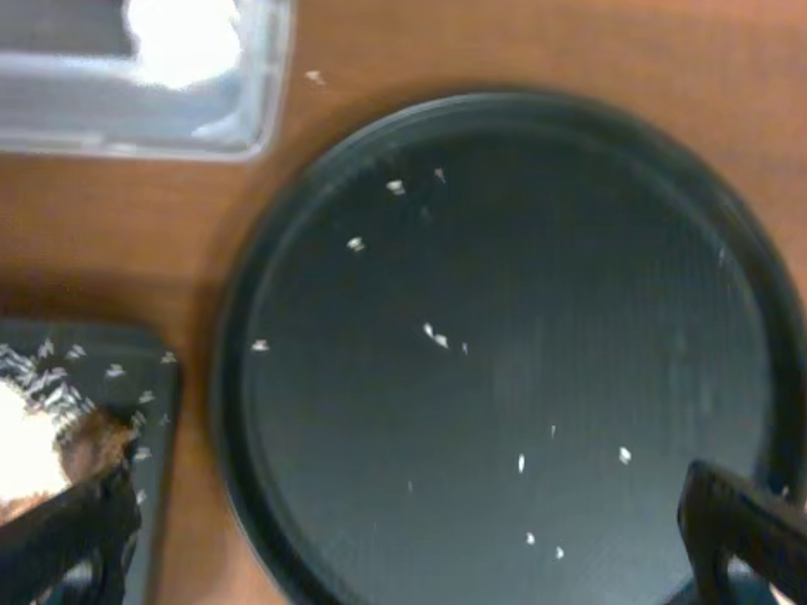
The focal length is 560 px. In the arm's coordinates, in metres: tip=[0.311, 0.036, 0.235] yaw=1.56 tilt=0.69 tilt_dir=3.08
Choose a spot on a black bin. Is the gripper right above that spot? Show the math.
Black bin: pixel (145, 373)
Going straight down, the gripper lands at: (393, 446)
Offset right in the image: about -0.145 m
Offset up in the image: about 0.040 m
Image right, in the arm's axes = (cos(yaw), sin(yaw)) = (cos(1.56), sin(1.56)) = (0.011, 1.000)
Image up, in the arm's axes = (-sin(yaw), cos(yaw)) = (-1.000, 0.011)
Move = offset right * image right + offset up * image up = -0.145 * (0.011, 1.000) + 0.040 * (-1.000, 0.011) = (-0.042, -0.145) m
Target = tip + move = (0.311, 0.036) + (-0.042, -0.145) = (0.269, -0.109) m
Distance to move = sqrt((-0.042)^2 + (-0.145)^2) = 0.151 m
Lined up (within 0.02 m)? 0.151 >= 0.02, so no
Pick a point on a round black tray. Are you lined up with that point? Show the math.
Round black tray: pixel (550, 330)
Going straight down, the gripper lands at: (393, 446)
Offset right in the image: about 0.098 m
Offset up in the image: about 0.072 m
Image right, in the arm's axes = (cos(yaw), sin(yaw)) = (cos(1.56), sin(1.56)) = (0.011, 1.000)
Image up, in the arm's axes = (-sin(yaw), cos(yaw)) = (-1.000, 0.011)
Move = offset right * image right + offset up * image up = 0.098 * (0.011, 1.000) + 0.072 * (-1.000, 0.011) = (-0.071, 0.099) m
Target = tip + move = (0.311, 0.036) + (-0.071, 0.099) = (0.240, 0.135) m
Distance to move = sqrt((-0.071)^2 + 0.099^2) = 0.122 m
Lined up (within 0.02 m)? 0.122 >= 0.02, so no
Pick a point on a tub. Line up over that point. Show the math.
Tub: pixel (68, 114)
Going straight down, the gripper lands at: (393, 446)
Offset right in the image: about -0.214 m
Offset up in the image: about 0.206 m
Image right, in the arm's axes = (cos(yaw), sin(yaw)) = (cos(1.56), sin(1.56)) = (0.011, 1.000)
Image up, in the arm's axes = (-sin(yaw), cos(yaw)) = (-1.000, 0.011)
Move = offset right * image right + offset up * image up = -0.214 * (0.011, 1.000) + 0.206 * (-1.000, 0.011) = (-0.208, -0.212) m
Target = tip + move = (0.311, 0.036) + (-0.208, -0.212) = (0.103, -0.176) m
Distance to move = sqrt((-0.208)^2 + (-0.212)^2) = 0.297 m
Lined up before the move (within 0.02 m)? 0.297 >= 0.02, so no
